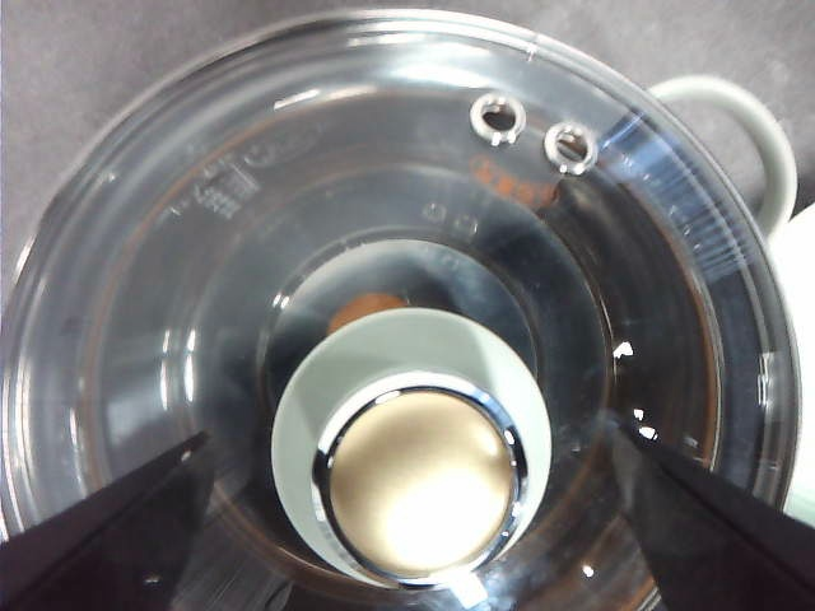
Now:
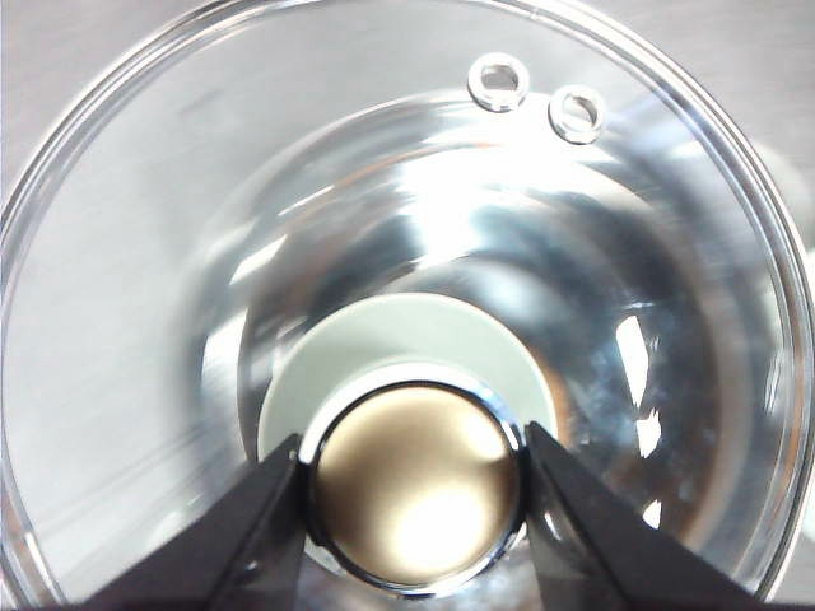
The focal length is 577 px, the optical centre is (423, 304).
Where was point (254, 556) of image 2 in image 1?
on the gripper
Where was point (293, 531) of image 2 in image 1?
on the gripper
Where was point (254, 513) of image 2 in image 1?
on the gripper
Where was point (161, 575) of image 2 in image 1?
on the gripper
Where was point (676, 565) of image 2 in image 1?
on the gripper
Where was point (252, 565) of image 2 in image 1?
on the gripper
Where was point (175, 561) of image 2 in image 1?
on the gripper
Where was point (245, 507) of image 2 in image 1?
on the gripper
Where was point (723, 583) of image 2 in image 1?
on the gripper
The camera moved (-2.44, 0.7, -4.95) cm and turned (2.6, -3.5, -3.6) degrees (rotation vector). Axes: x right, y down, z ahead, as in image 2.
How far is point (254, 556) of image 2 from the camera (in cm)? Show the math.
Same point in image 1: it moves with the camera, so can't triangulate
Estimated depth ≈ 8.4 cm
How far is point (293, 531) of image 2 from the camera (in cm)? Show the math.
Same point in image 1: it moves with the camera, so can't triangulate
Estimated depth ≈ 10.3 cm
